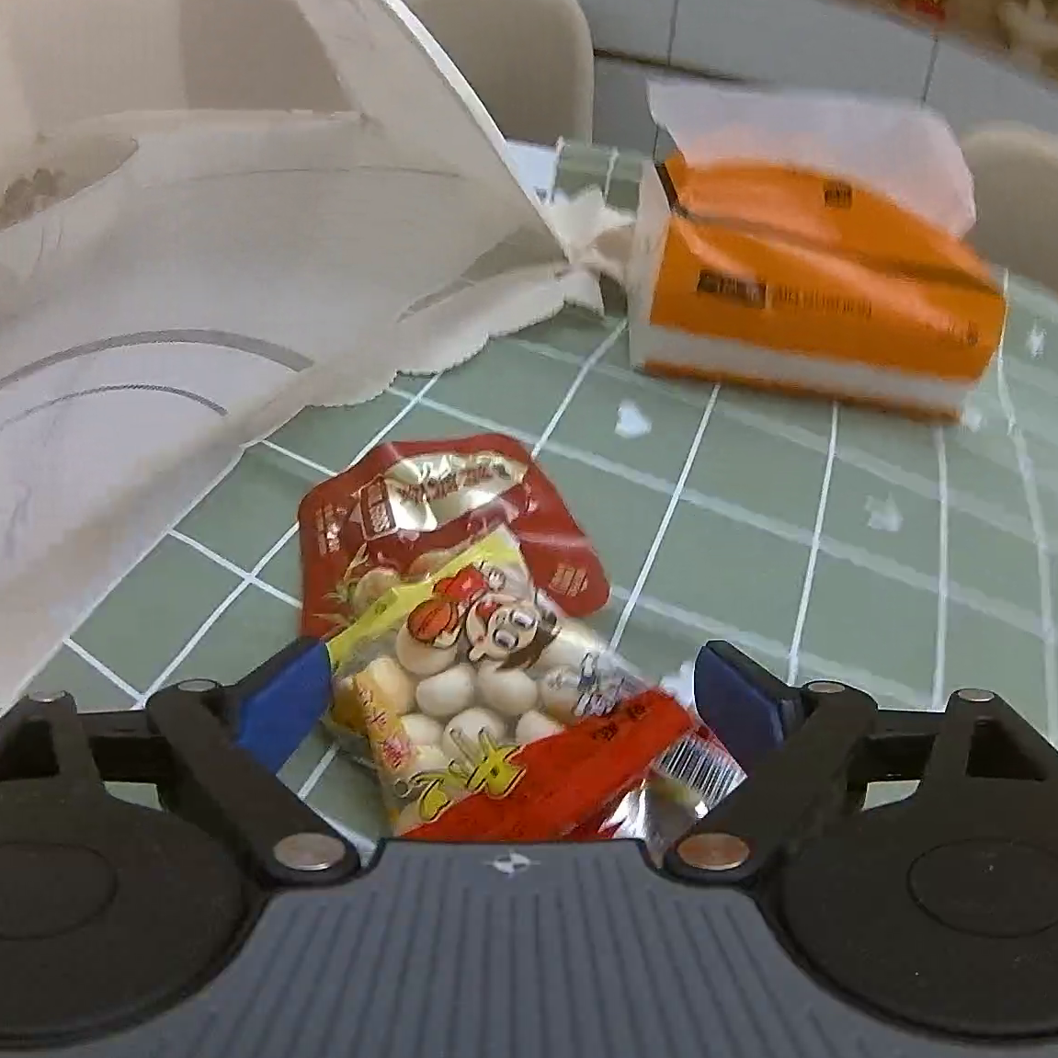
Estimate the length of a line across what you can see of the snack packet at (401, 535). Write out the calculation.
Real size ≈ 7.8 cm
Endpoints: (301, 543), (574, 522)
Apparent size = √((574 - 301)² + (543 - 522)²) = 274 px
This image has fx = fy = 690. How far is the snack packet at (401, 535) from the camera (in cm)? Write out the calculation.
Distance = focal length · real size / apparent size = 690 · 7.8 / 274 = 19.6 cm
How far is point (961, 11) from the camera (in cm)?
79.8
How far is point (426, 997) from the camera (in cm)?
3.7
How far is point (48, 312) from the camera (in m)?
0.272
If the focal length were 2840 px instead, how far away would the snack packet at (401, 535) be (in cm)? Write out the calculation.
Distance = focal length · real size / apparent size = 2840 · 7.8 / 274 = 80.8 cm
